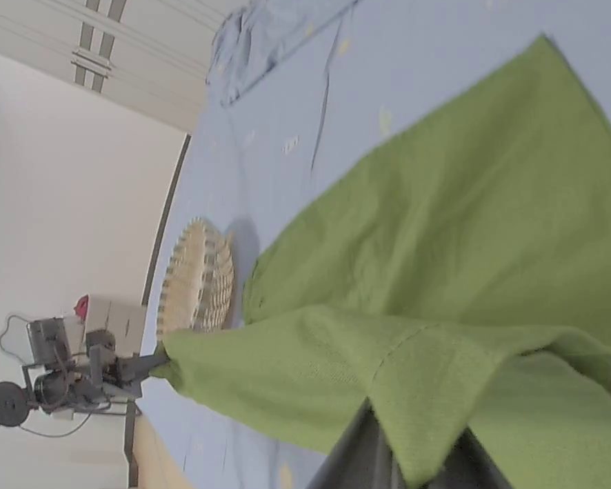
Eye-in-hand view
Which object has the greater depth, pixel (222, 436) or pixel (356, 89)? Tell me briefly. Answer: Farther: pixel (222, 436)
Which object has the greater depth, pixel (177, 51) or pixel (569, 194)? Tell me briefly. Answer: Farther: pixel (177, 51)
Which object has the greater depth, pixel (536, 63) or pixel (198, 474)? Tell me briefly. Answer: Farther: pixel (198, 474)
How much distance lies between pixel (198, 474) and pixel (141, 249), point to point? Round it. Tell me briefly. Answer: Just about 337 cm.
What's the length of the vector from pixel (536, 63) to pixel (177, 51)? Round it. Answer in a sentence. Answer: They're about 185 cm apart.
